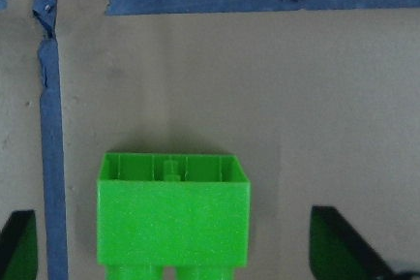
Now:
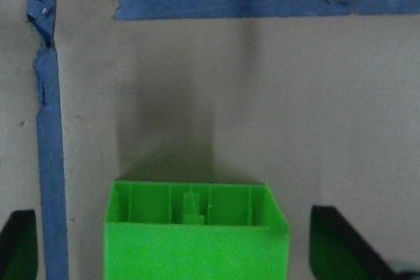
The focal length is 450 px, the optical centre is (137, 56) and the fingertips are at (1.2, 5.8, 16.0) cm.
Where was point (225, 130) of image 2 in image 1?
[198, 108]
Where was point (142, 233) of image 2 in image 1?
[129, 189]
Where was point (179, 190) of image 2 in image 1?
[160, 159]
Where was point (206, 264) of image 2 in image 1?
[181, 215]
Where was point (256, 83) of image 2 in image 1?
[224, 68]
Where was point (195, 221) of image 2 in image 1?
[172, 179]
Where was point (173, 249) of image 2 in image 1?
[154, 202]
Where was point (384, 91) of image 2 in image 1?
[330, 74]
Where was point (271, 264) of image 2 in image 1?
[235, 214]
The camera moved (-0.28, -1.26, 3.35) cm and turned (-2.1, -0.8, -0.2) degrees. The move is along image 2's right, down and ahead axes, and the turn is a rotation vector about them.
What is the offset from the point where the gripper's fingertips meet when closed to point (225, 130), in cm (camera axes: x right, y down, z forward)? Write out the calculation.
Same point in image 1: (198, 108)
Lens distortion: small
With the camera's turn undone = (198, 108) rotated by (2.1, 0.8, 0.2) degrees = (204, 92)
Shift in y = 92 - 130 = -38 px
Pixels from centre = 92 - 56 = 36 px
Depth = (focal length * move down - pixels from centre * move ahead) / shift = (450 * (-1.26) - 36 * 3.35) / (-38) = (-567 - 120.6) / (-38) = -687.6 / (-38) = 18.1 cm
Right of the camera = (x - centre x) * depth / focal length = (225 - 137) * 18.1 / 450 = 3.5 cm
Down from the camera = (y - centre y) * depth / focal length = (130 - 56) * 18.1 / 450 = 3.0 cm
Offset = (right, down, depth) - fingertips = (3.5, 3.0, 18.1) - (1.2, 5.8, 16.0) = (2.3, -2.8, 2.1) cm
Between the fingers? no
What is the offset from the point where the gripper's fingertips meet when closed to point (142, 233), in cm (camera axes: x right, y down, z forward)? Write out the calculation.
Same point in image 1: (129, 189)
Lens distortion: small
With the camera's turn undone = (129, 189) rotated by (2.1, 0.8, 0.2) degrees = (135, 171)
Shift in y = 171 - 233 = -62 px
Pixels from centre = 171 - 56 = 115 px
Depth = (focal length * move down - pixels from centre * move ahead) / shift = (450 * (-1.26) - 115 * 3.35) / (-62) = (-567 - 385.25) / (-62) = -952.25 / (-62) = 15.4 cm
Right of the camera = (x - centre x) * depth / focal length = (142 - 137) * 15.4 / 450 = 0.2 cm
Down from the camera = (y - centre y) * depth / focal length = (233 - 56) * 15.4 / 450 = 6.1 cm
Offset = (right, down, depth) - fingertips = (0.2, 6.1, 15.4) - (1.2, 5.8, 16.0) = (-1.0, 0.3, -0.6) cm
Between the fingers? yes
